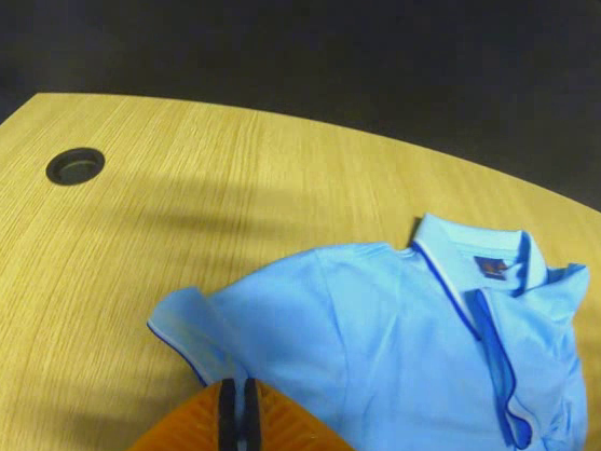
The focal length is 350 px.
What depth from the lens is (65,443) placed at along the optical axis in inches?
4.81

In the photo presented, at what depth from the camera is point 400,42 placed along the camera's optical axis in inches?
10.77

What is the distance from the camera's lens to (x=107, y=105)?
0.34m

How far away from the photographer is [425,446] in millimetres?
158

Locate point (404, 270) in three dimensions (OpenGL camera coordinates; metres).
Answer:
(0.076, -0.036, -0.243)

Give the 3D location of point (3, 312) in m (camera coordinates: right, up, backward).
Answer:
(-0.196, -0.066, -0.161)

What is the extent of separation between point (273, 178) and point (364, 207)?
86 millimetres

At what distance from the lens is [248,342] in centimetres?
18.0

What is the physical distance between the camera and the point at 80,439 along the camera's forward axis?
128mm

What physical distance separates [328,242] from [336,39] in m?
0.21

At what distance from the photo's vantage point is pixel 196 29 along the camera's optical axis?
0.27 metres

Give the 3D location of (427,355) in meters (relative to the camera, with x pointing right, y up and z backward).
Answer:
(0.087, -0.094, -0.202)

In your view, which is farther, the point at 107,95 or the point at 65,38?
the point at 107,95

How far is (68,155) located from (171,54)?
0.517ft

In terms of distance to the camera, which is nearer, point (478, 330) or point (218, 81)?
point (478, 330)

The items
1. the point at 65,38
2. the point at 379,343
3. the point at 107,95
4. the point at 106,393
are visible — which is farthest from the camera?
the point at 107,95

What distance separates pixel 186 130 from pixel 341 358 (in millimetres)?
286

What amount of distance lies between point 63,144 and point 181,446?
33.3 centimetres

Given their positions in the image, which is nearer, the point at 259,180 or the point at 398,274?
the point at 398,274

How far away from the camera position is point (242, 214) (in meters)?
0.27

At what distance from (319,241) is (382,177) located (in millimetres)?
119

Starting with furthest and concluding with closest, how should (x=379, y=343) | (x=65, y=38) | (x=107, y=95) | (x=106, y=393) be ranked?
(x=107, y=95)
(x=65, y=38)
(x=379, y=343)
(x=106, y=393)

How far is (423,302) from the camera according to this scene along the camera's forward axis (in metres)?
0.23
